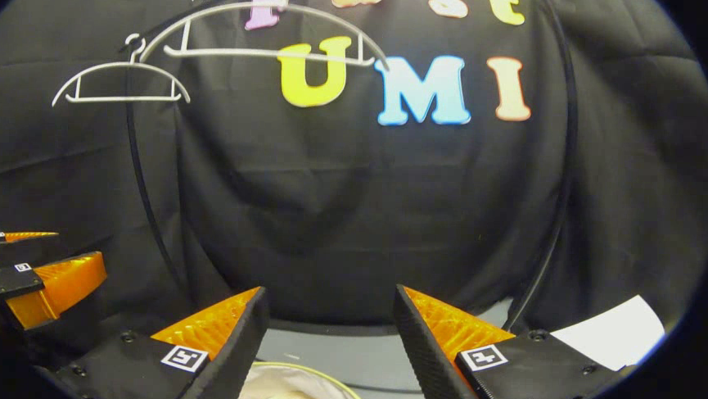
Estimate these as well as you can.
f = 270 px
> What's the distance between the surface at (205, 269) and the surface at (520, 98)? Use cm. Tell me briefly.
Estimated: 153.0 centimeters.
> Depth of the surface at (216, 65) from the viewer? Use cm. Tell me briefly.
Maybe 84.3 centimeters.
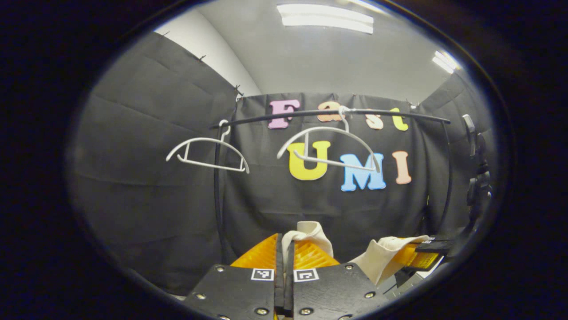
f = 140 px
> What's the distance between the surface at (227, 127) and the surface at (304, 167)? Use cm. Tell me briefly.
Estimated: 67.5 centimeters.
> Depth of the surface at (181, 238) from the viewer? Use cm. Tell me briefly.
Maybe 61.0 centimeters.
